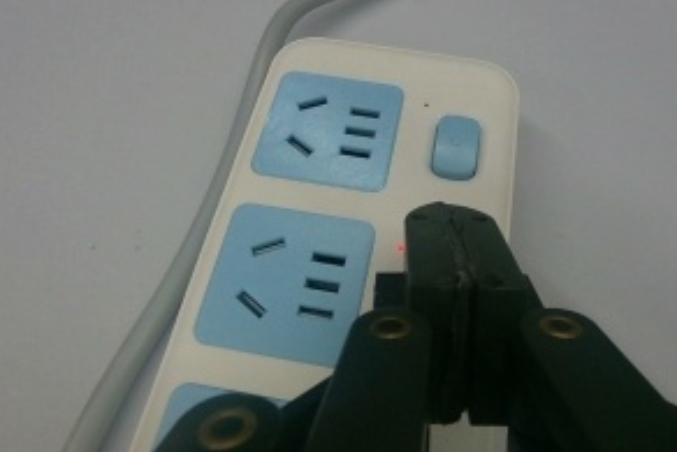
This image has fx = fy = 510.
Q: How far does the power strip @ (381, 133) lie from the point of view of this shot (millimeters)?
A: 128
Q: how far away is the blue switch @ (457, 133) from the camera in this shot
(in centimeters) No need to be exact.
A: 13
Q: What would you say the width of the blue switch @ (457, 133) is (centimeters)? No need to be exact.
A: 1
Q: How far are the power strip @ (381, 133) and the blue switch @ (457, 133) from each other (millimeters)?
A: 19
